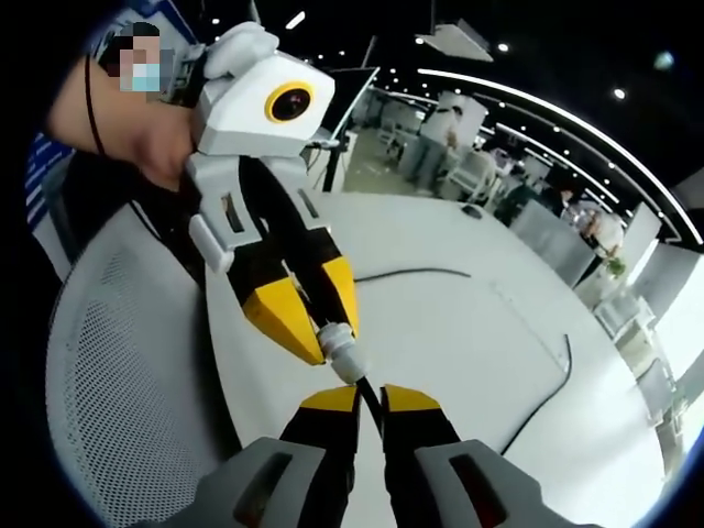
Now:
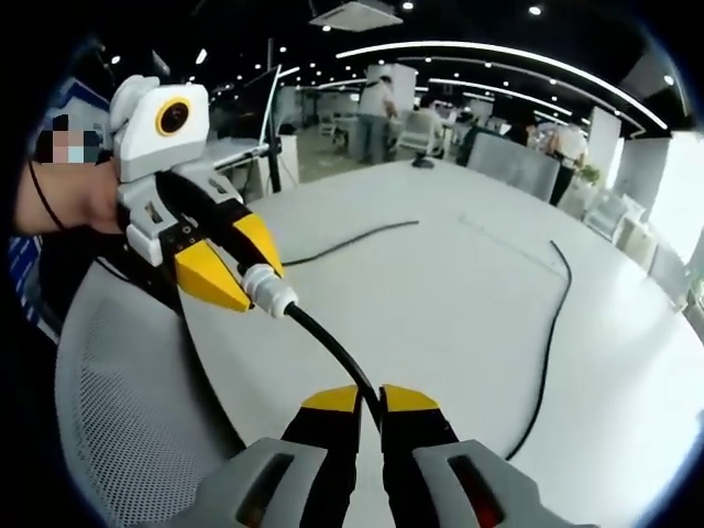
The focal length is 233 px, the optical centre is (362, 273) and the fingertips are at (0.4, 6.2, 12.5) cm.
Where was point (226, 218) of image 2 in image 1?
[315, 253]
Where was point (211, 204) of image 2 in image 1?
[302, 228]
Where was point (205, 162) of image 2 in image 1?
[299, 164]
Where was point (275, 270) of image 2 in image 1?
[352, 330]
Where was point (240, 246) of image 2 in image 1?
[323, 293]
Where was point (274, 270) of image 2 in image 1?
[352, 330]
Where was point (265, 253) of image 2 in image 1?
[347, 309]
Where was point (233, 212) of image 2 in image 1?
[324, 249]
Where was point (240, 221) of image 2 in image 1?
[329, 263]
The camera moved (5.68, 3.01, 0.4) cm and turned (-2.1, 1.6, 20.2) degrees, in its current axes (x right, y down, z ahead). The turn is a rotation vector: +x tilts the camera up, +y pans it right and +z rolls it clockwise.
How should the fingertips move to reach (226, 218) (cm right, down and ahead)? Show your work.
In image 1: (315, 253)
Lens distortion: too large to triangulate
Depth ≈ 13.6 cm
Right of the camera ≈ -9.3 cm
Down from the camera ≈ -3.7 cm
Offset = (right, down, depth) - fingertips = (-9.3, -3.7, 13.6) - (0.4, 6.2, 12.5) = (-9.7, -9.9, 1.1) cm
Between the fingers? no
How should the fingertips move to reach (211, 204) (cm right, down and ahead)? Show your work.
In image 1: (302, 228)
Lens distortion: too large to triangulate
Depth ≈ 13.7 cm
Right of the camera ≈ -10.8 cm
Down from the camera ≈ -5.0 cm
Offset = (right, down, depth) - fingertips = (-10.8, -5.0, 13.7) - (0.4, 6.2, 12.5) = (-11.2, -11.2, 1.2) cm
Between the fingers? no
